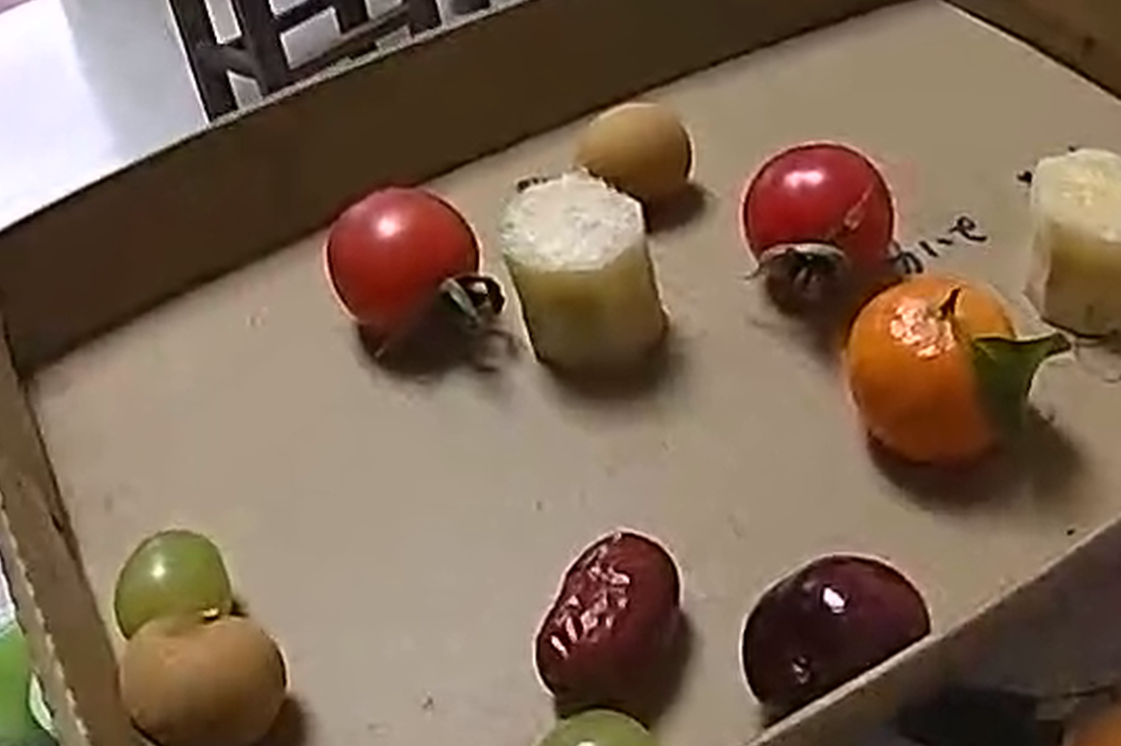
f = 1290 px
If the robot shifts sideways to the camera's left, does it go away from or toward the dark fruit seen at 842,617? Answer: Away from
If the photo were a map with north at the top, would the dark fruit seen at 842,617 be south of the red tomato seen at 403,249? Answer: Yes
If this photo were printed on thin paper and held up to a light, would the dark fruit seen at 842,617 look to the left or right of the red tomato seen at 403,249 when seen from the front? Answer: Right
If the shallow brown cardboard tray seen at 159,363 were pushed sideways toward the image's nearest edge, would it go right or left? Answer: Left
